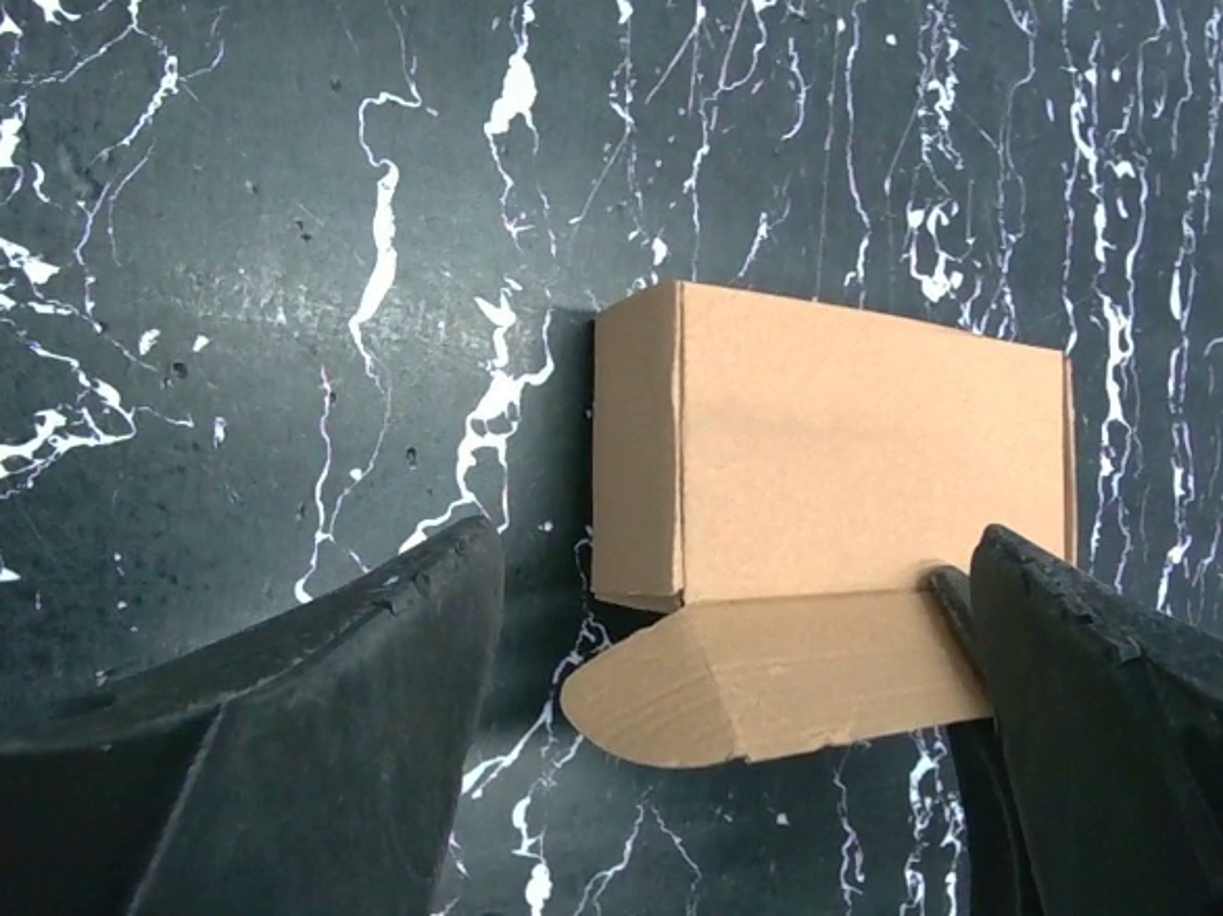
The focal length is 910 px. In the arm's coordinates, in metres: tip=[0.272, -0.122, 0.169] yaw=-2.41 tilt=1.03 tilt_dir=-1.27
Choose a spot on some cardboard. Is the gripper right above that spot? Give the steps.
Cardboard: at (821, 435)
Going straight down, the gripper lands at: (454, 487)
Error right in the image ≈ 0.098 m
Error up in the image ≈ 0.016 m
Image right, in the arm's axes = (cos(yaw), sin(yaw)) = (cos(-2.41), sin(-2.41)) = (-0.744, -0.668)
Image up, in the arm's axes = (-sin(yaw), cos(yaw)) = (0.668, -0.744)
Move = error right * image right + error up * image up = 0.098 * (-0.744, -0.668) + 0.016 * (0.668, -0.744) = (-0.062, -0.077) m
Goal = tip + move = (0.272, -0.122) + (-0.062, -0.077) = (0.210, -0.199) m
Distance to move = sqrt((-0.062)^2 + (-0.077)^2) = 0.099 m
Lined up (within 0.02 m)? 0.099 >= 0.02, so no
